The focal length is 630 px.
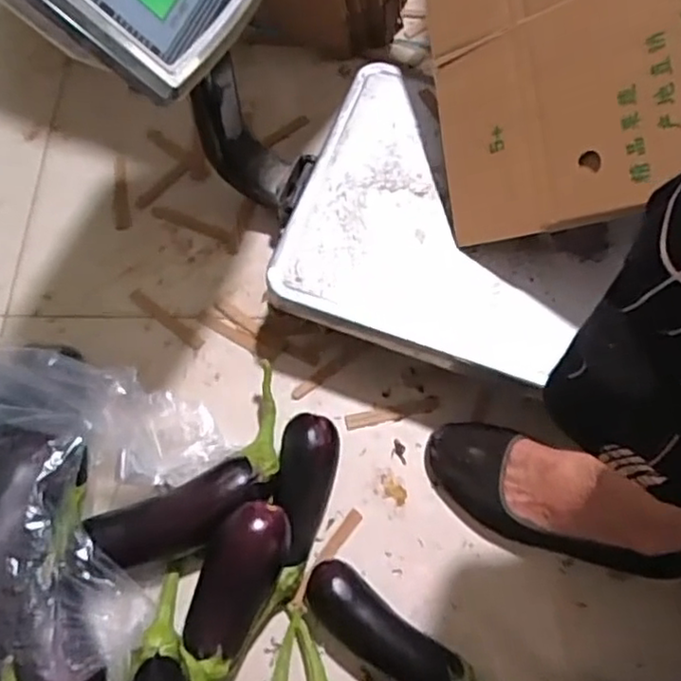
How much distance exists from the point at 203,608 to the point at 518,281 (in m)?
0.378

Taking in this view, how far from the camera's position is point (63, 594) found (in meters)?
0.447

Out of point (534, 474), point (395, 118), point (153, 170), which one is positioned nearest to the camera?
point (534, 474)

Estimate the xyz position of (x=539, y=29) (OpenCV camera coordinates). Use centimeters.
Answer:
(16.3, -25.6, 49.6)

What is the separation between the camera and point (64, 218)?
686 millimetres

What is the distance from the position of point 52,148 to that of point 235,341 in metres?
0.322

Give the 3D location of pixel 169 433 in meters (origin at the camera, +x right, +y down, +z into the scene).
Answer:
(-0.161, 0.085, 0.604)

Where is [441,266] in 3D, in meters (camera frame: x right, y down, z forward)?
(0.093, -0.071, 0.579)

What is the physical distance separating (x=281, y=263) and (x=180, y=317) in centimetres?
14.0

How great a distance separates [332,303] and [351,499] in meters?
0.184

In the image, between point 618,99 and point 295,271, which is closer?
point 618,99

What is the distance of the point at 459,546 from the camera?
590 millimetres

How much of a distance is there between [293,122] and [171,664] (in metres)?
0.564

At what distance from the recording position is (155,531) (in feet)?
1.773

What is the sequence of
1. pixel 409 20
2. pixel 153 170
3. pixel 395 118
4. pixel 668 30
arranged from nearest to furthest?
pixel 668 30 → pixel 395 118 → pixel 153 170 → pixel 409 20

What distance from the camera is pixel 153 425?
595mm

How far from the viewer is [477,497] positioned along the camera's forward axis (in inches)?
22.81

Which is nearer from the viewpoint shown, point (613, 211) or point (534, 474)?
point (613, 211)

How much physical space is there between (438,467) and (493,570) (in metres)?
0.100

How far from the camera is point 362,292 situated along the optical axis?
0.569 metres

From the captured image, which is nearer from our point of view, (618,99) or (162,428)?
(618,99)

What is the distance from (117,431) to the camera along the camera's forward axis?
0.559m

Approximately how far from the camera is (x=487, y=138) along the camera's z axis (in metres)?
0.539
